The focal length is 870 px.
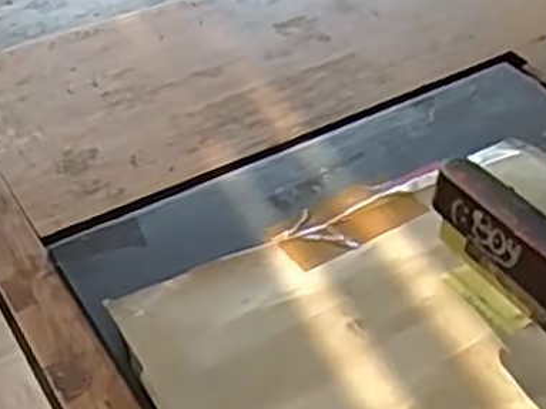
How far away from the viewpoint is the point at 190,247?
0.536 metres

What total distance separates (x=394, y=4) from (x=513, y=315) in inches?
13.71

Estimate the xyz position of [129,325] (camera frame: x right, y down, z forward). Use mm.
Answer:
(-80, 66, 489)

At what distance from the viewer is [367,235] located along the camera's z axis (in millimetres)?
553

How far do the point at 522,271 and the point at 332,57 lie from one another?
0.990 feet

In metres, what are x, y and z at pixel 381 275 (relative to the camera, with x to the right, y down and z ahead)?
(0.064, 0.041, 0.522)

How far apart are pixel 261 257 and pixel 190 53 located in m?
0.236

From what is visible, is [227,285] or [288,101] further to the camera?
[288,101]

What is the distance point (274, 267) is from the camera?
524 mm

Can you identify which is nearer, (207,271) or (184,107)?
(207,271)

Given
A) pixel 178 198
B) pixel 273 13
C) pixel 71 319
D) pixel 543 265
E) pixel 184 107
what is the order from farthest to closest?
pixel 273 13 > pixel 184 107 > pixel 178 198 > pixel 71 319 > pixel 543 265

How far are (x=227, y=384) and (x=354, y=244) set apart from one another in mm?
129

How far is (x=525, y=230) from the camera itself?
453 mm

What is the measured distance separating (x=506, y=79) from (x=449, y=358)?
0.926 ft

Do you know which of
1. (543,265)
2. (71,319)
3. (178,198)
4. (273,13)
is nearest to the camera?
(543,265)

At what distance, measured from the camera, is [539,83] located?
0.682m

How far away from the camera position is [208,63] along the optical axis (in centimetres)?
68.9

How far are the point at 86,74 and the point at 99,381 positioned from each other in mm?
282

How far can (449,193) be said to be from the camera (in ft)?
1.588

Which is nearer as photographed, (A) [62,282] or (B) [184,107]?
(A) [62,282]

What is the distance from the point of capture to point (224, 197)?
57.3 cm

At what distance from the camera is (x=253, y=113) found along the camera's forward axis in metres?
0.645

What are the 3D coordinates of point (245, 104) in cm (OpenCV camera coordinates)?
(-2.1, -7.6, 65.3)
